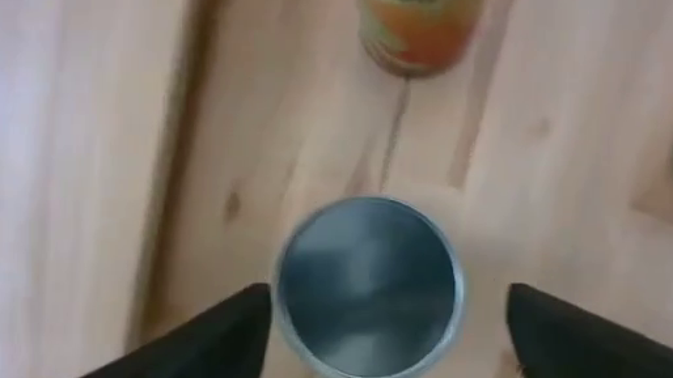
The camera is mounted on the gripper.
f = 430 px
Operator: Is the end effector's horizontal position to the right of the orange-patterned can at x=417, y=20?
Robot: no
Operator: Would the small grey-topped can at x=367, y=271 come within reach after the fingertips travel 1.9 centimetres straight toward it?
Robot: no
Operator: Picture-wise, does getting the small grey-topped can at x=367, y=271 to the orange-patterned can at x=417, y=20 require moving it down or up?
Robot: up
